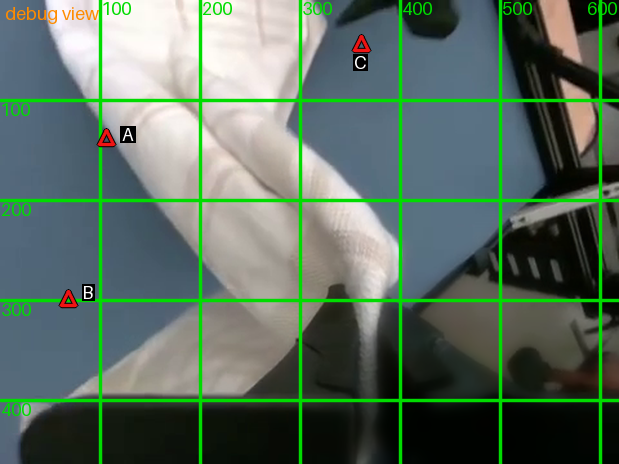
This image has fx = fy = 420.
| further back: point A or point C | point C |
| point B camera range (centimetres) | 36.0 |
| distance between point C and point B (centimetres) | 40.9 |
